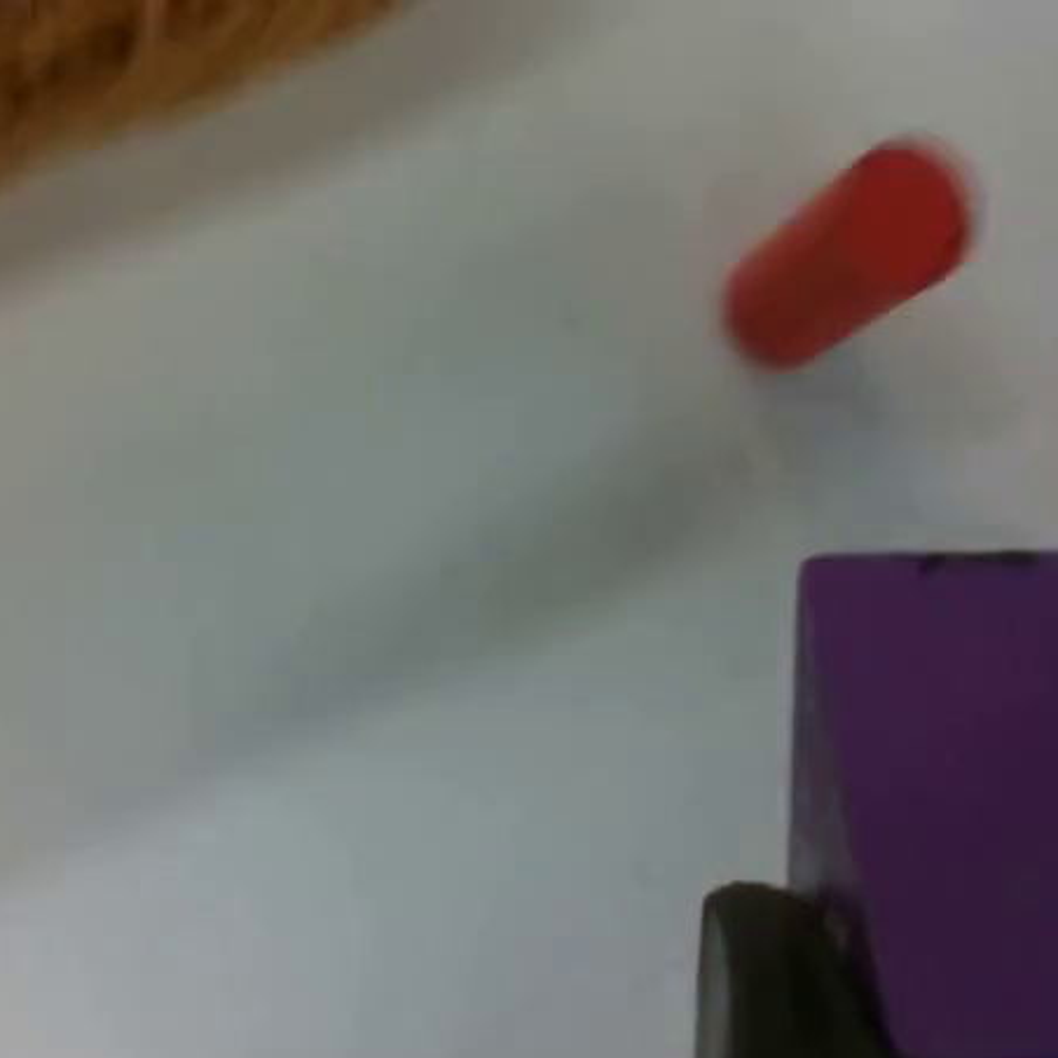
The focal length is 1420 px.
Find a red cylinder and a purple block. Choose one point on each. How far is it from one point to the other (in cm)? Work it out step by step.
Red cylinder: at (850, 253), depth ≈ 28.3 cm
Purple block: at (991, 806), depth ≈ 11.4 cm
Gap in the image plane ≈ 9.3 cm
Depth gap = 28.3 − 11.4 = 16.9 cm
Distance = √(gap in the image plane² + depth gap²) = √(9.3² + 16.9²) = 19.3 cm
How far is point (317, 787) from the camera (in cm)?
31.3
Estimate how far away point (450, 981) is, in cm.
31.6
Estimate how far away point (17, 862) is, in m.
0.30
